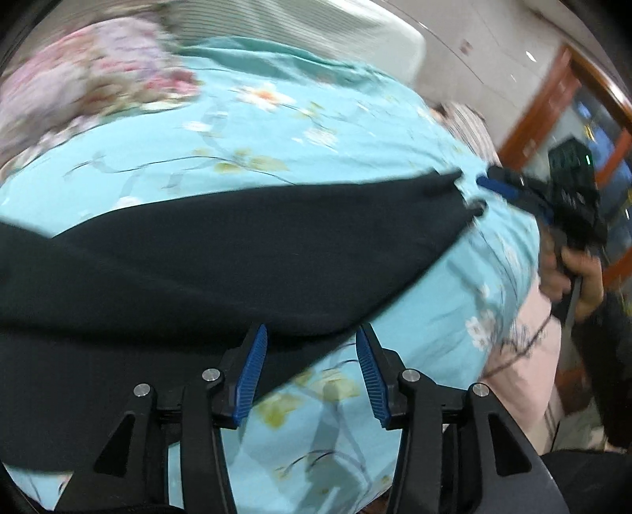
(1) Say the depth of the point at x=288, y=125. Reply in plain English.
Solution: About 12.9 inches from the camera.
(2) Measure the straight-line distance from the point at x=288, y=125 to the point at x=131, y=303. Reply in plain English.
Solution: About 12.9 inches.
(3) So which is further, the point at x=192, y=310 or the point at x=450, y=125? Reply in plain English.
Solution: I'd go with the point at x=450, y=125.
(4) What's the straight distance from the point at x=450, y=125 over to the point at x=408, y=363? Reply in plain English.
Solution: I'd say 60.6 inches.
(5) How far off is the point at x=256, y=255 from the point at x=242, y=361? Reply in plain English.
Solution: The distance is about 4.0 inches.
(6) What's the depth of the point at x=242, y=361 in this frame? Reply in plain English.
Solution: Close to 3.3 inches.
